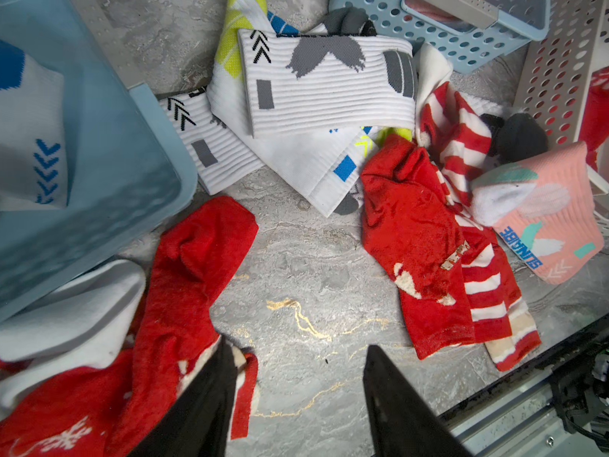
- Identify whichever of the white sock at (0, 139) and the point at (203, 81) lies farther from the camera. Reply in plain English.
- It's the point at (203, 81).
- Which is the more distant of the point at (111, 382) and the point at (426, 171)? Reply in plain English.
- I think the point at (426, 171).
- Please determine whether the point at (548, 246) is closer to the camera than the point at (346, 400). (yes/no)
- No.
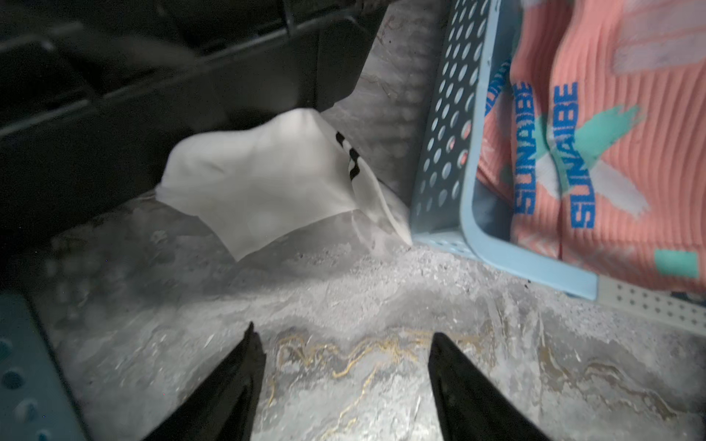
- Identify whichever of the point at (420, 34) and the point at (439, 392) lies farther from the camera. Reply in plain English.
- It's the point at (420, 34).
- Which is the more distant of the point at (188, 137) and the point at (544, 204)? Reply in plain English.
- I think the point at (544, 204).
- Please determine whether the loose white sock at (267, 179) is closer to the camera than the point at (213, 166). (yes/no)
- No.
